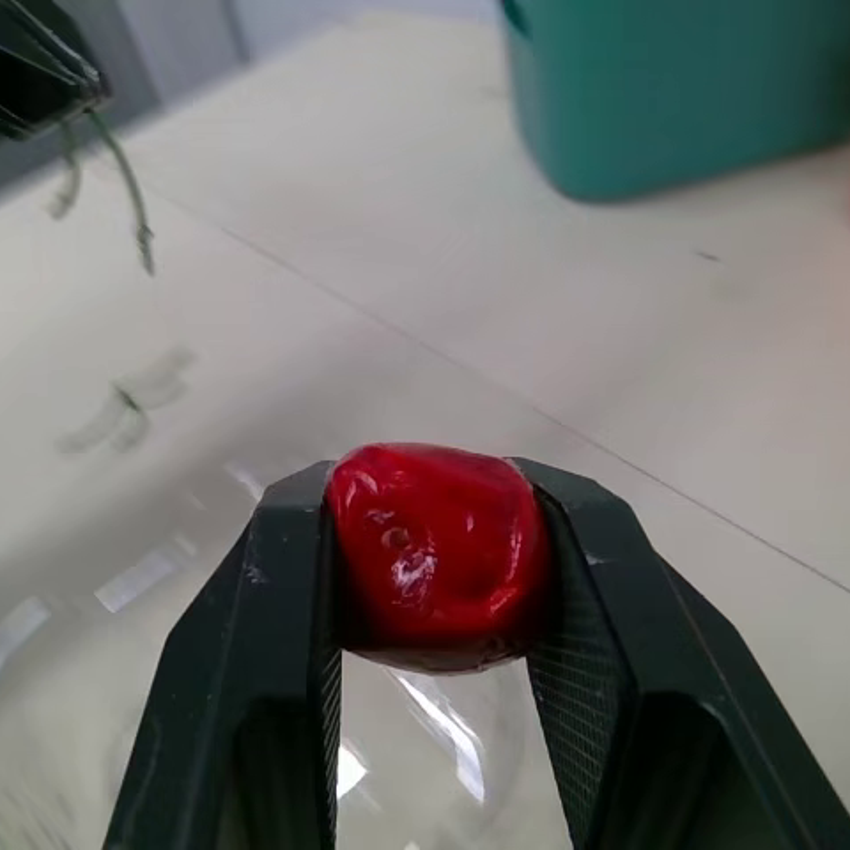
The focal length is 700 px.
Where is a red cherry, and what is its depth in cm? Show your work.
Location: (440, 526)
Opposite edges: (431, 447), (454, 671)
Span in the image = sqrt((454 - 431)^2 + (671 - 447)^2) = 225 px
Actual span: about 2.5 cm
Depth = focal length * actual span / span in the image = 700 * 2.5 / 225 = 7.8 cm
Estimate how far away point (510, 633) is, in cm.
7.1
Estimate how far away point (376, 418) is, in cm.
37.4
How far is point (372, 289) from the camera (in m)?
0.45
